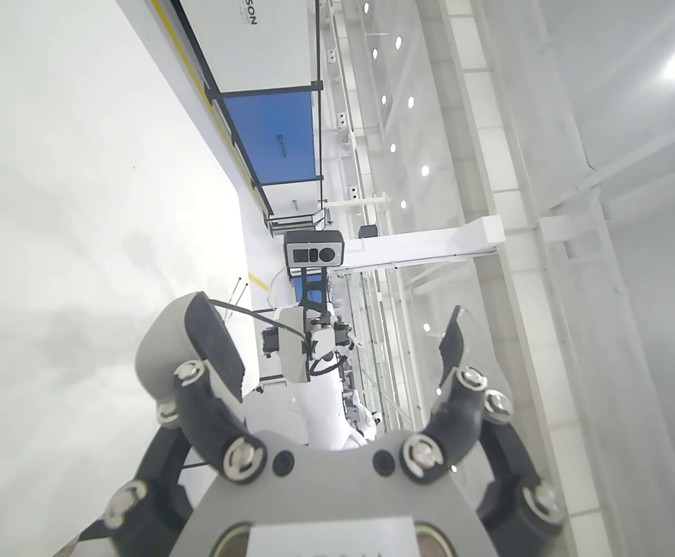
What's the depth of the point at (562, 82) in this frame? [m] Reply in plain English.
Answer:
The point at (562, 82) appears at a camera distance of 2.0 metres.
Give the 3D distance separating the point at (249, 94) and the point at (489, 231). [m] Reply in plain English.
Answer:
Straight-line distance, the point at (249, 94) to the point at (489, 231): 2.4 metres.
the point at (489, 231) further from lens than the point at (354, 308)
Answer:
Nope.
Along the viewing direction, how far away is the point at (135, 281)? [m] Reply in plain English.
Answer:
The distance between the camera and the point at (135, 281) comes out to 0.3 metres.
